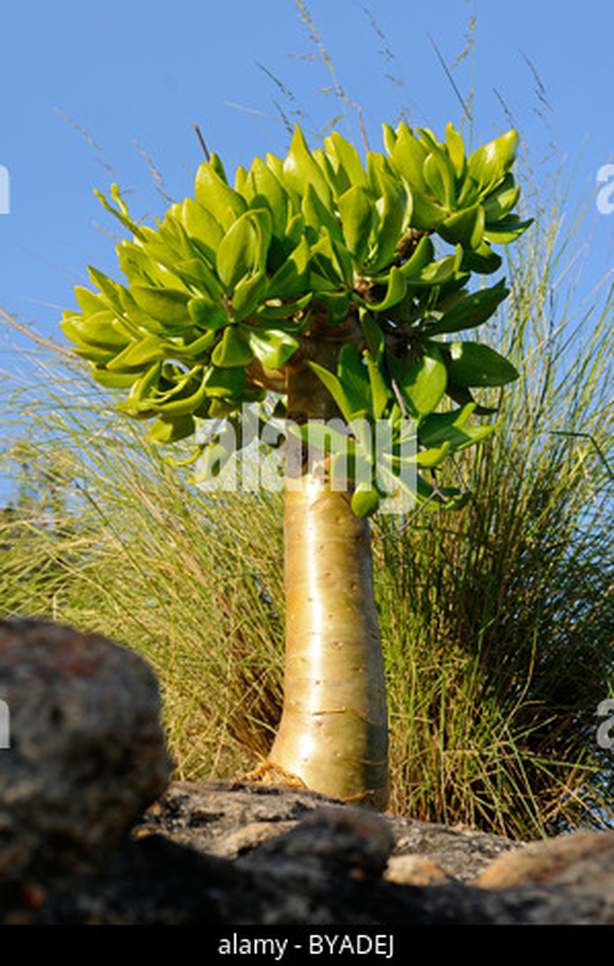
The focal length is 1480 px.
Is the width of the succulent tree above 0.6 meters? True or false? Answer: false
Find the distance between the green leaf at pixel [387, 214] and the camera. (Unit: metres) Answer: 1.54
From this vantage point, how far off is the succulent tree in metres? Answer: 1.63
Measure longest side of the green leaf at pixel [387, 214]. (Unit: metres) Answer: 0.11
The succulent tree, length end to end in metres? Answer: 0.70
